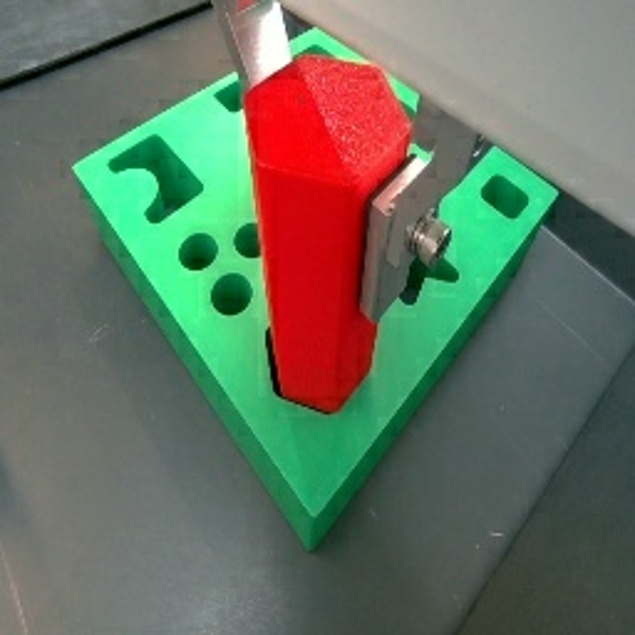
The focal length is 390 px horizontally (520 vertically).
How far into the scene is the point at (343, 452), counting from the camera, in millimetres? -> about 171 millimetres
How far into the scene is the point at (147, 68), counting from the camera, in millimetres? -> about 397 millimetres
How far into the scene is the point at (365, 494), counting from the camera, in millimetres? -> about 212 millimetres
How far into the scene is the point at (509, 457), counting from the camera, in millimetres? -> about 224 millimetres
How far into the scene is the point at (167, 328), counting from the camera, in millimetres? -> about 232 millimetres
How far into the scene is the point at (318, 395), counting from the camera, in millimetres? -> about 170 millimetres
